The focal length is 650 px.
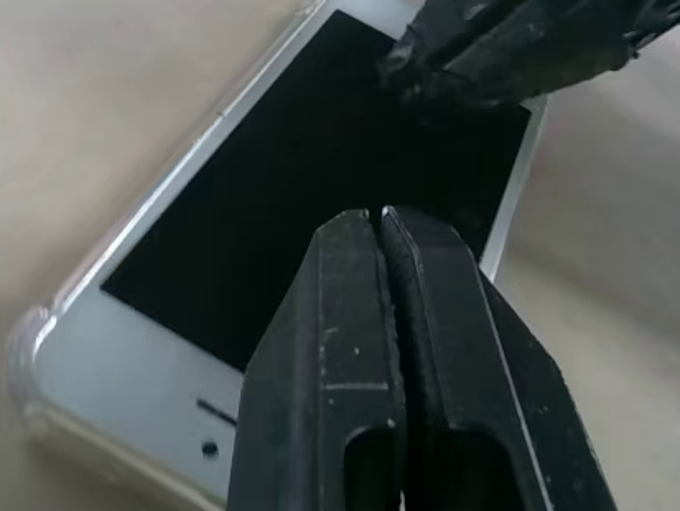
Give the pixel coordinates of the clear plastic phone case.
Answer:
(37, 370)

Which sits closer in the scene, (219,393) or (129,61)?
(219,393)

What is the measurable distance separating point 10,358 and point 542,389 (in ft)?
0.226

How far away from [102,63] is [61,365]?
6.1 centimetres

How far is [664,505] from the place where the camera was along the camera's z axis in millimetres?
118

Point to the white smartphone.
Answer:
(320,188)

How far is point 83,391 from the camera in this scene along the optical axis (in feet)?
0.285

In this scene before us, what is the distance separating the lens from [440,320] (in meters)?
0.066

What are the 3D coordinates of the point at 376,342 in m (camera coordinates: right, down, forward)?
(0.004, 0.009, 0.066)

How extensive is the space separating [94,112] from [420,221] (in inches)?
2.58

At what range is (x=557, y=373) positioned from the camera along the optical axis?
0.064 meters

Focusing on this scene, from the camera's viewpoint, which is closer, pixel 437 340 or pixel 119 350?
pixel 437 340

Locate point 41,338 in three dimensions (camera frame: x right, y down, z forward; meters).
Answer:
(-0.041, 0.011, 0.089)

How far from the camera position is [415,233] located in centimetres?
8.1

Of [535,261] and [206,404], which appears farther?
[535,261]

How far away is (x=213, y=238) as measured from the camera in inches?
4.18

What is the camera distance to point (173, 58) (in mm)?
127

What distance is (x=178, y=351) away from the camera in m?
0.093
